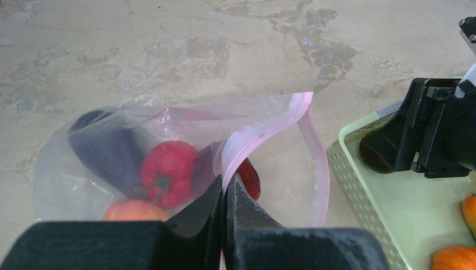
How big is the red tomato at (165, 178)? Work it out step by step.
Physical size ≈ 8.1 cm
Edges: (161, 207), (172, 140)
Apparent size = sqrt((172 - 161)^2 + (207 - 140)^2) = 68 px
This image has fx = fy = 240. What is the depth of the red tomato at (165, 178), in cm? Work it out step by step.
Distance from the camera = focal length * physical size / apparent size = 240 * 8.1 / 68 = 28.6 cm
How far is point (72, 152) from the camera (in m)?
0.353
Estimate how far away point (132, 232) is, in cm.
3.2
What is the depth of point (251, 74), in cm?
40.6
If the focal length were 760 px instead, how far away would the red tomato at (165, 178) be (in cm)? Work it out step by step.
Distance from the camera = focal length * physical size / apparent size = 760 * 8.1 / 68 = 90.5 cm
